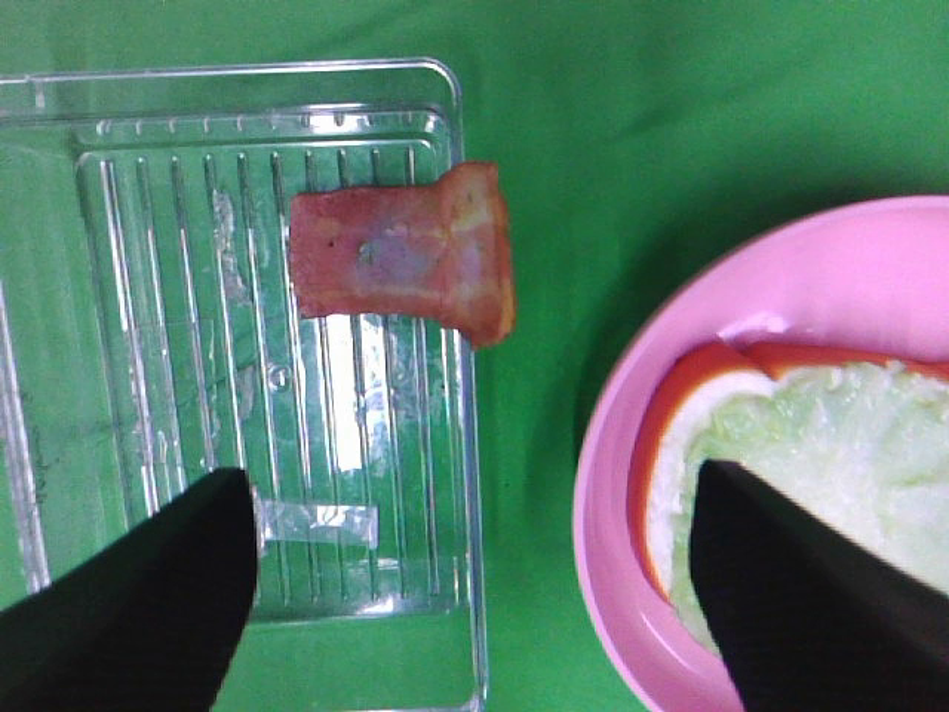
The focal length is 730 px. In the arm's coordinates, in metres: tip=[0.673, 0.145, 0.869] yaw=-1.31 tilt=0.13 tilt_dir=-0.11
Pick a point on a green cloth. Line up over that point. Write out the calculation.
Green cloth: at (657, 132)
Going straight down, the gripper lands at: (446, 319)
Offset right in the image ≈ 0.069 m
Offset up in the image ≈ 0.064 m
Image right, in the arm's axes = (cos(yaw), sin(yaw)) = (cos(-1.31), sin(-1.31)) = (0.258, -0.966)
Image up, in the arm's axes = (-sin(yaw), cos(yaw)) = (0.966, 0.258)
Move = offset right × image right + offset up × image up = 0.069 × (0.258, -0.966) + 0.064 × (0.966, 0.258) = (0.080, -0.050) m
Goal = tip + move = (0.673, 0.145) + (0.080, -0.050) = (0.753, 0.095) m
Length of the move = √(0.080² + (-0.050)²) = 0.094 m
Lined up before the move (within 0.02 m)? 0.094 ≥ 0.02, so no
